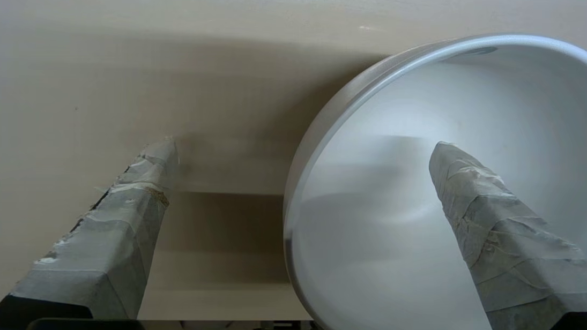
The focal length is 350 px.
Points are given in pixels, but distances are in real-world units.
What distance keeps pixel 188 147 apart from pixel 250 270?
0.249 feet

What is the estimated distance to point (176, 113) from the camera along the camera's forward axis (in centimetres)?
15.7

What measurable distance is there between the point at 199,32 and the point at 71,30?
52 mm

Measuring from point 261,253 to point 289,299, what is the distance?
3.5 cm

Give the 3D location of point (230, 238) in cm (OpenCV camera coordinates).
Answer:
(-3.3, 3.9, 18.2)

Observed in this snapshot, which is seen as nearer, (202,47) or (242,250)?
(202,47)

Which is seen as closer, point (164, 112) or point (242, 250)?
point (164, 112)

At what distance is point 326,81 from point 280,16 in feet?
0.115

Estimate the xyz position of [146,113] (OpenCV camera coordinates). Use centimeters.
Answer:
(-6.6, -2.3, 15.4)

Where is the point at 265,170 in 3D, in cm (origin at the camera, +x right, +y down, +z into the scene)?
(-1.4, 0.3, 17.4)

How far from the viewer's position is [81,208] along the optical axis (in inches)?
6.47

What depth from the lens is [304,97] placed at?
164mm

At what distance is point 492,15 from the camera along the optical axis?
169 mm

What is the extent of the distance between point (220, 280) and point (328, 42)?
13.5 centimetres

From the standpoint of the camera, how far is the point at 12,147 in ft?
0.490

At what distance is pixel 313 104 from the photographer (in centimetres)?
16.6

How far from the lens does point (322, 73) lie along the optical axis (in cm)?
16.2

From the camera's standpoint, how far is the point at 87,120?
15.1 cm

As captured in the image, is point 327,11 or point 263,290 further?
point 263,290

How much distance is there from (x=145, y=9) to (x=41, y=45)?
45 mm

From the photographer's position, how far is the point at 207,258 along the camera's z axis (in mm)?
184
